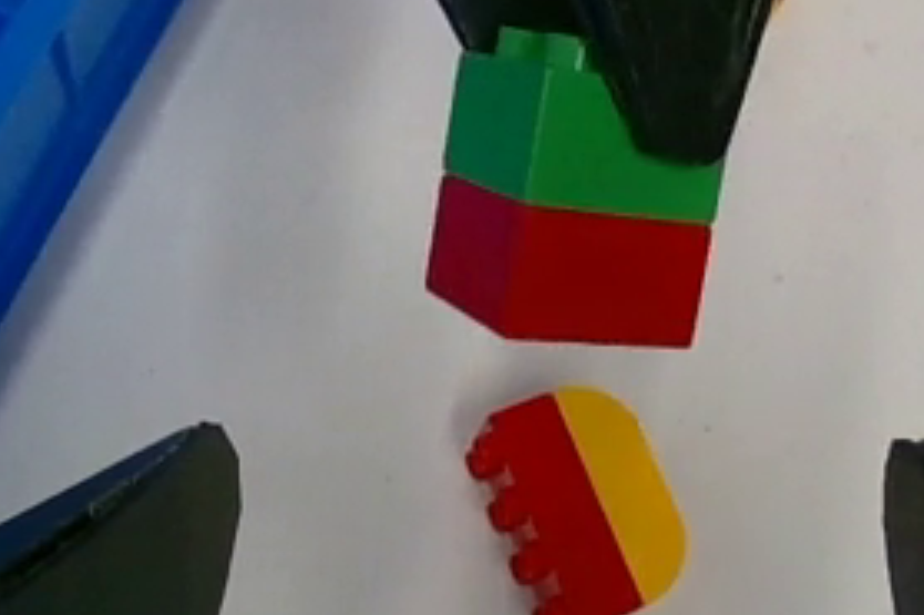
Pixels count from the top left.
the red lego at pixel (540, 274) how wide
Use cm. No need to be exact.
Around 2 centimetres.

distance from camera to the green brick at pixel (540, 134), in cm? No need to be exact.
Around 17 centimetres.

What's the end-to-end length of the red lego at pixel (540, 274), in cm? No need to be exact.
Around 4 centimetres.

